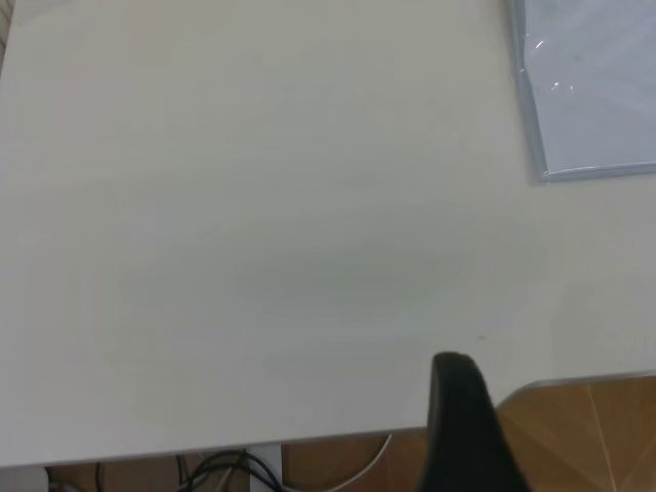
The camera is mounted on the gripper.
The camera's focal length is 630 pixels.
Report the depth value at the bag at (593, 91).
560 mm
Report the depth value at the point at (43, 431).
473 mm
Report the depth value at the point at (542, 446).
1189 mm
